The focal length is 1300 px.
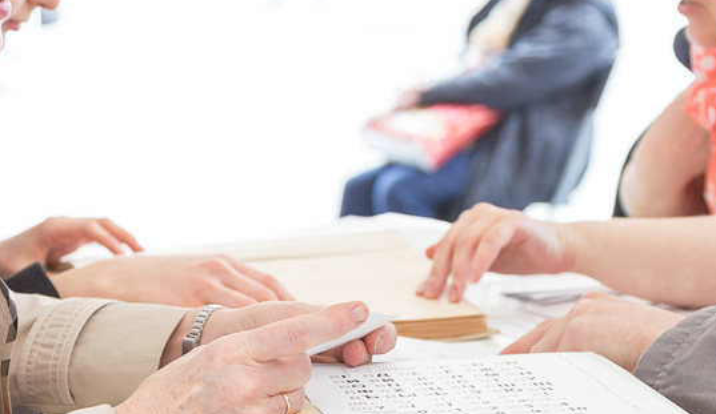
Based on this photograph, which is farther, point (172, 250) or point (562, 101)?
point (562, 101)

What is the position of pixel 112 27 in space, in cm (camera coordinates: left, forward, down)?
(211, 1152, -157)

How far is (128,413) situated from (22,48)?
9.67 m

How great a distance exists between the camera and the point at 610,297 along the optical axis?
136cm

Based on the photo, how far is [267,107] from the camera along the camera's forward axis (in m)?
8.18

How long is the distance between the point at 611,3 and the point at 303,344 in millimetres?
3652

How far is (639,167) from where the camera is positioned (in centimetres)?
237

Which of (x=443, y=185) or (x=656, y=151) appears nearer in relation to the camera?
(x=656, y=151)

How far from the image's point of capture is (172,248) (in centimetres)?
219

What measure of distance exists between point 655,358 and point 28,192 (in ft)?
17.7

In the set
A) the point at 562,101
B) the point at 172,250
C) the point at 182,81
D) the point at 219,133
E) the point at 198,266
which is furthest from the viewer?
the point at 182,81

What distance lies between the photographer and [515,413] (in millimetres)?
1027

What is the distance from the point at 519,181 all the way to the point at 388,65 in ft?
16.0

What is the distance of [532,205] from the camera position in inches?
188

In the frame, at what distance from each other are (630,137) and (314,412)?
6.10 metres

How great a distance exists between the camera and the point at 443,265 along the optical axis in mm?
1685

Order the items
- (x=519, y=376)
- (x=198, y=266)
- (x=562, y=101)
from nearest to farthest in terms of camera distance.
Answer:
(x=519, y=376) < (x=198, y=266) < (x=562, y=101)

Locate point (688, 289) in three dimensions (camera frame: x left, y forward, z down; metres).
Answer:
(-0.47, 1.81, 0.12)

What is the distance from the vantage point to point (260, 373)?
1.05 m

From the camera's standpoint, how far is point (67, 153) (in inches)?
280

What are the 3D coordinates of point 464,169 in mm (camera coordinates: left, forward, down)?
(-372, 4515, -130)

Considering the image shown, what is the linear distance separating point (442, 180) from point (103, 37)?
713 centimetres
